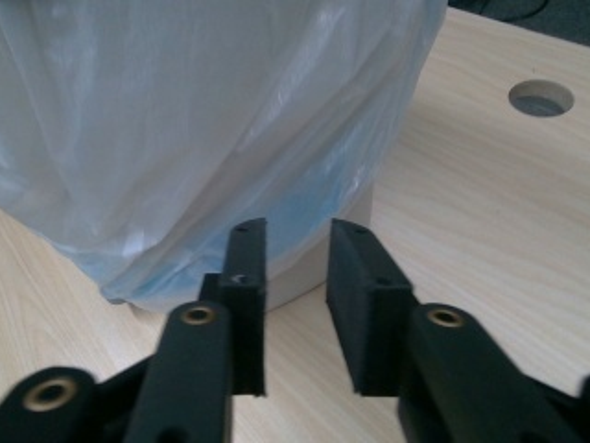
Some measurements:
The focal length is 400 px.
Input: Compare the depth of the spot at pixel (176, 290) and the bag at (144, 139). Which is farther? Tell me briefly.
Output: Probably the spot at pixel (176, 290).
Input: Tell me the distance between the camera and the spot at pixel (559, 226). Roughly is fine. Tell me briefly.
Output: Around 30 cm.
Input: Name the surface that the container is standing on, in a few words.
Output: A light wood-grain tabletop
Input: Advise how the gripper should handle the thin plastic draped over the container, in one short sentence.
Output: Pinch a loose fold gently and lift slowly so the thin plastic doesn't tear.
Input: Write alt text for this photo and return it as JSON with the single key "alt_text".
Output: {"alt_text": "A black two-fingered gripper in front of a bin-like container draped in a translucent plastic bag"}
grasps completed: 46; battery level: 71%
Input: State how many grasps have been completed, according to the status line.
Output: 46 grasps
